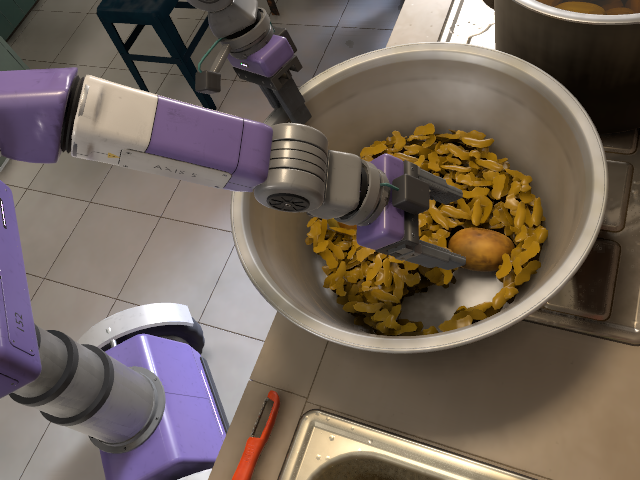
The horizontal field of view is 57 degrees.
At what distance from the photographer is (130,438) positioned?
4.262ft

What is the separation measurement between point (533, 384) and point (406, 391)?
15.8cm

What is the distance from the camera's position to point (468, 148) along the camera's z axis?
87.4cm

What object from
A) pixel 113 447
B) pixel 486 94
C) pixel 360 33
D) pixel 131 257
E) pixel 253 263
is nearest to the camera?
pixel 253 263

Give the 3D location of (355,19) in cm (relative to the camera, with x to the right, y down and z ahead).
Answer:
(14.3, -88.9, 238.8)

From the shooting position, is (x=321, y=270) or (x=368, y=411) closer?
(x=368, y=411)

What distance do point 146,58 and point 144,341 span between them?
1.180m

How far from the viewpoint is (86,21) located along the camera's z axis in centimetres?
285.6

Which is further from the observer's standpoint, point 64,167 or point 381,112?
point 64,167

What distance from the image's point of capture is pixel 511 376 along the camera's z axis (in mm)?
747

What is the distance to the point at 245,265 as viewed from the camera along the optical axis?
0.718 m

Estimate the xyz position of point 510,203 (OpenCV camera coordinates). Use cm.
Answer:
(26.0, -5.0, 80.8)

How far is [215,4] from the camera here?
2.272 feet

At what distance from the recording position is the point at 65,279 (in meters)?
2.082

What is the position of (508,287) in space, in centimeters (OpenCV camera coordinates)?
(23.8, 6.0, 74.7)

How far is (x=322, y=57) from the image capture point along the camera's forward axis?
232.6 cm

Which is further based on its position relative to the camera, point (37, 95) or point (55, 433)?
point (55, 433)

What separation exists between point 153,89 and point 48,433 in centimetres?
140.2

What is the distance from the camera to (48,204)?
7.518 feet

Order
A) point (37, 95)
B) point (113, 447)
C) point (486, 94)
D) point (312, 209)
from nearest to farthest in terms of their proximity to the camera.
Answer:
point (37, 95) → point (312, 209) → point (486, 94) → point (113, 447)

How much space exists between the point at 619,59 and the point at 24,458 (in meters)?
1.851

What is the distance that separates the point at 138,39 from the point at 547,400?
2.502 m

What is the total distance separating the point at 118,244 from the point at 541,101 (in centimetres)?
168.7
